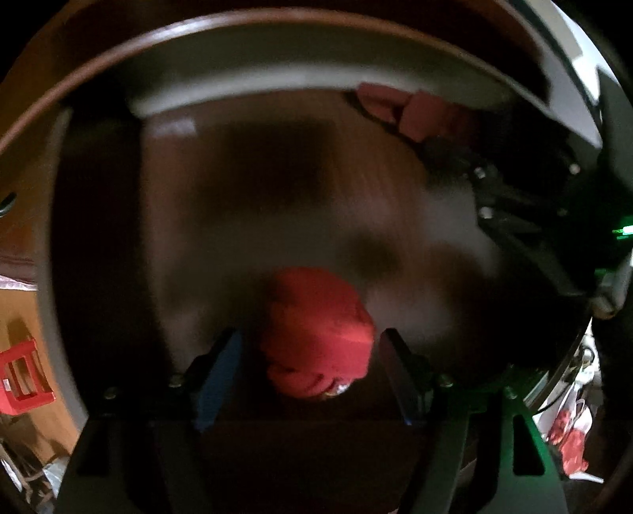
Operator: Which has the larger depth value, the spot at (173,428) or the spot at (512,229)?
Robot: spot at (512,229)
Operator: What's the depth to the spot at (414,131) in cm? Leave out the unit.
Robot: 17.3
Operator: If you measured from the camera, how much farther would the spot at (466,132) be than the spot at (450,425) in cm? Leave out the unit.
Robot: 13.2
